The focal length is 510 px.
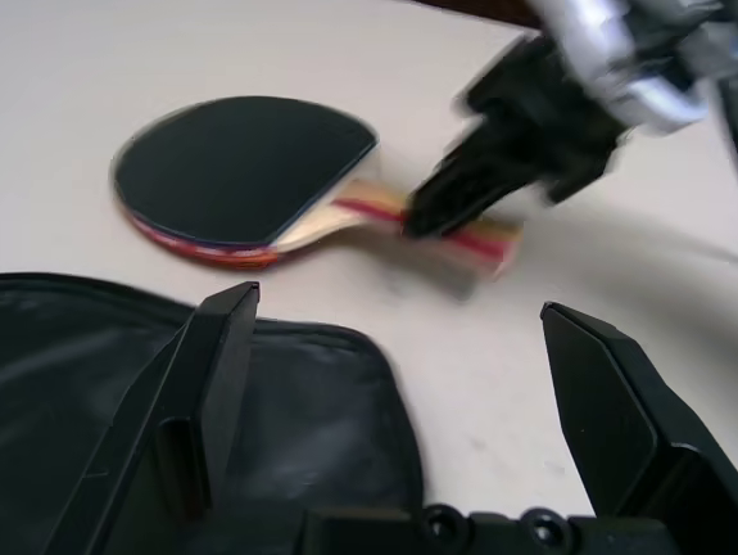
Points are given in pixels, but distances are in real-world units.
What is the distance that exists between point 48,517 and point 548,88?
26.2 cm

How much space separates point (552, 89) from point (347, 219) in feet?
0.453

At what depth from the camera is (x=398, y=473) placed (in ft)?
0.729

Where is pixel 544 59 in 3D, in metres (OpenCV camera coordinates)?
(0.073, -0.090, 0.211)

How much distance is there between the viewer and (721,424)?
267 mm

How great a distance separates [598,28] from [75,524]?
21.9cm

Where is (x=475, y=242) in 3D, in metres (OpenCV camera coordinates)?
(0.056, -0.019, 0.271)

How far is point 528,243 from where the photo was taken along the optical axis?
0.347m

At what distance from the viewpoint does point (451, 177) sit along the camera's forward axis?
23.5 cm

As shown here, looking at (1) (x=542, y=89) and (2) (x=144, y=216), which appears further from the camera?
(2) (x=144, y=216)

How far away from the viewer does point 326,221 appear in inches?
12.06

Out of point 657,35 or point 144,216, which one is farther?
point 144,216

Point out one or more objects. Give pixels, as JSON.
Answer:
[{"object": "paddle", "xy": [238, 167]}, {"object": "black fabric", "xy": [102, 397]}]

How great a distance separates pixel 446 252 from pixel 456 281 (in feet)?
0.121

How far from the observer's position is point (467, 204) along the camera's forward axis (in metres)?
0.241

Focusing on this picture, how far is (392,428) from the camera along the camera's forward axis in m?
0.237

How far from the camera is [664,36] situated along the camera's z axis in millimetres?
185
